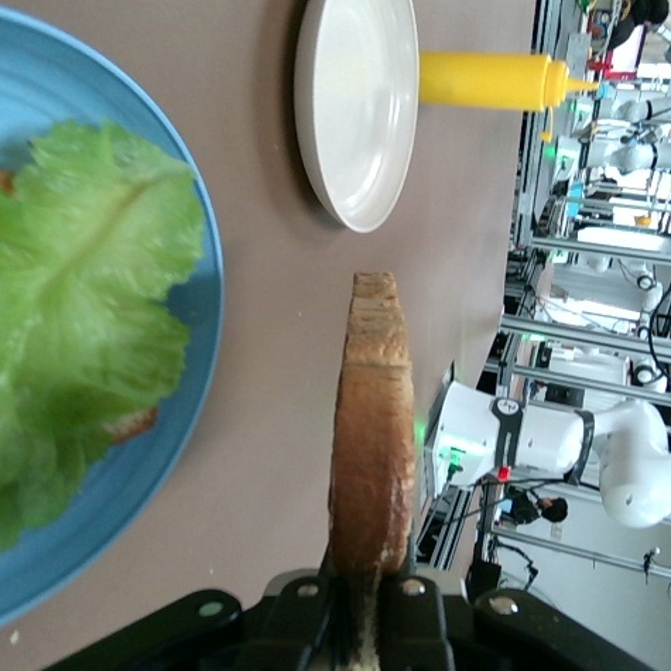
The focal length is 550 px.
Which would the camera see as farther away: the bread slice at (372, 465) or the blue plate?
the blue plate
I need the width of the bread slice at (372, 465). [mm] Roughly is fine.
about 16 mm
how far is it the bread slice at (372, 465) to the blue plate at (21, 76)
[mm] Roughly is fine.
about 177 mm
